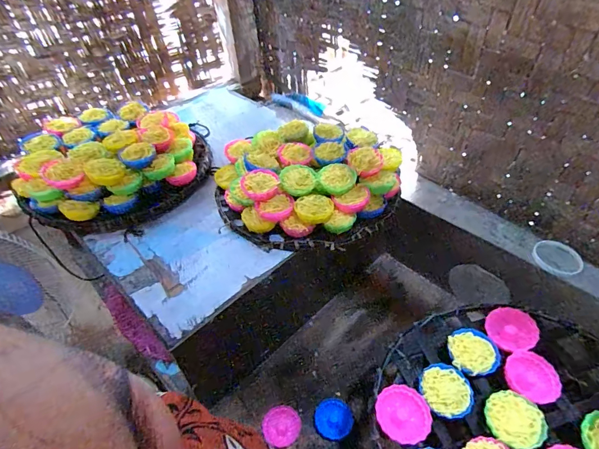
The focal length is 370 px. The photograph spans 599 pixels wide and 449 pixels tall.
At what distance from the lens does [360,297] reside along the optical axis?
0.805 m

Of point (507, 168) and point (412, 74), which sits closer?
point (507, 168)

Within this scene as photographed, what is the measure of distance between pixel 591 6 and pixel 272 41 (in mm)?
847

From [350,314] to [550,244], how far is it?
0.436 meters

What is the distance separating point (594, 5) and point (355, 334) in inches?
26.01

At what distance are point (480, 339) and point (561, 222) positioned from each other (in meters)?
0.419

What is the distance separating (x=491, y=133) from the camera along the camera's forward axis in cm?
76.9

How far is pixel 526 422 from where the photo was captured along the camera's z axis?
1.366 feet

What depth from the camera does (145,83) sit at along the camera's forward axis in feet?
3.727

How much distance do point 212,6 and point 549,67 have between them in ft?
3.079

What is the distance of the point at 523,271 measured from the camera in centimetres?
71.1

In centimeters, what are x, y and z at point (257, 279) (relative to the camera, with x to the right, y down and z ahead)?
(-6.4, 8.3, 56.1)

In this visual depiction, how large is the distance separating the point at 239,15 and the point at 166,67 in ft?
0.906

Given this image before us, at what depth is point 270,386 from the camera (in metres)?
0.678

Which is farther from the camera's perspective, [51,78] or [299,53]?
[299,53]

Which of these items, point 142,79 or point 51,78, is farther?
point 142,79

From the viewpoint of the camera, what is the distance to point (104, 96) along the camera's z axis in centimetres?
107.9

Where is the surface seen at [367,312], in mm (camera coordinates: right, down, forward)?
(145, 186, 789)

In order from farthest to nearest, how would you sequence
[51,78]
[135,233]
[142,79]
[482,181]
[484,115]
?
[142,79], [51,78], [482,181], [484,115], [135,233]

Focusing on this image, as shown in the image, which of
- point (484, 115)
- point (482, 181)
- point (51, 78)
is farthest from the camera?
point (51, 78)

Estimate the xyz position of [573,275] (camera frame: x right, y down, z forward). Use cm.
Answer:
(52.5, 9.9, 71.4)

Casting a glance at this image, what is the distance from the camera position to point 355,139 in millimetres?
673

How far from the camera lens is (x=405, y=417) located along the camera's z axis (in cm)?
43.1
